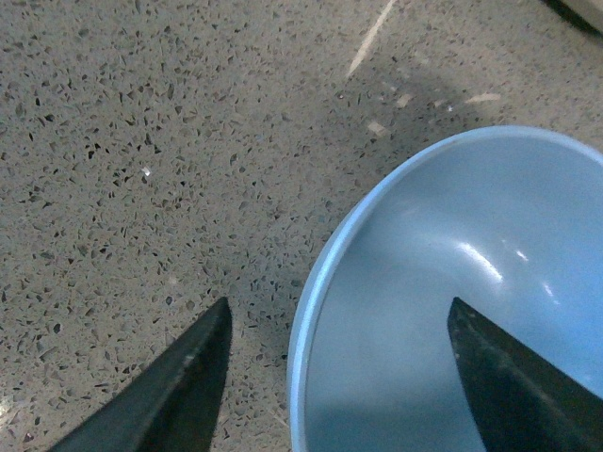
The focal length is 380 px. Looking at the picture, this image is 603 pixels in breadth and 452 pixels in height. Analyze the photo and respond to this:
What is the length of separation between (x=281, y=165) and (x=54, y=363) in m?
0.097

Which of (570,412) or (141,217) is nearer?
(570,412)

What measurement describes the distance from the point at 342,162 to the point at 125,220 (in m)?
0.081

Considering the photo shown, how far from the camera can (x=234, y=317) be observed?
0.433 feet

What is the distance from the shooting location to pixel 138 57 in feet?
0.414

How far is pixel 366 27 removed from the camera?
0.509 ft

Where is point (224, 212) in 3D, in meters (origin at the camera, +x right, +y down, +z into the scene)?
(-0.027, -0.007, 0.132)

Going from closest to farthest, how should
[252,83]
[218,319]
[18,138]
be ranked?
[218,319] → [18,138] → [252,83]

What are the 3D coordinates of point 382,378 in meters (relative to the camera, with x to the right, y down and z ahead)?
(0.029, 0.052, 0.134)

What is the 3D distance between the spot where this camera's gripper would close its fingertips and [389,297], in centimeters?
4.5

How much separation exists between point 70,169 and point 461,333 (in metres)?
0.124

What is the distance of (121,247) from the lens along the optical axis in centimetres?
12.1

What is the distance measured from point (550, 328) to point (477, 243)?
4.3cm

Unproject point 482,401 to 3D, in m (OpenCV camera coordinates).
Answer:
(0.041, 0.038, 0.084)

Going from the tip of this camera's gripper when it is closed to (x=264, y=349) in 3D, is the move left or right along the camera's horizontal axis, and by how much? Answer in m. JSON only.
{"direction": "left", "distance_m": 0.022}

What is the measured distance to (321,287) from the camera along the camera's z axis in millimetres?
87

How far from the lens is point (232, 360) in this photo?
131 millimetres

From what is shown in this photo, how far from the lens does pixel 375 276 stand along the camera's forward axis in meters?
0.137

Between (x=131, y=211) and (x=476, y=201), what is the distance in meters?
0.119

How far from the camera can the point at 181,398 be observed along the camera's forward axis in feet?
0.225

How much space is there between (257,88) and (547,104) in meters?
0.142

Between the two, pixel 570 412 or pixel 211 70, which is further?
pixel 211 70

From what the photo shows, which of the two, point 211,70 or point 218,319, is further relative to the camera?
point 211,70

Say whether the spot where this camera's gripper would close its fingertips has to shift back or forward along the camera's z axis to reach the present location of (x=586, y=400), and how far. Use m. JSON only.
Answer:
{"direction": "back", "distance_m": 0.037}

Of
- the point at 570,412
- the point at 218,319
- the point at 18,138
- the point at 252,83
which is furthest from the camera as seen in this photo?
the point at 252,83

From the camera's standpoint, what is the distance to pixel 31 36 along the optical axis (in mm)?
117

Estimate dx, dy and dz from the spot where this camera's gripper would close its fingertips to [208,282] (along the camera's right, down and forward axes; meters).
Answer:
(-0.041, -0.004, 0.027)
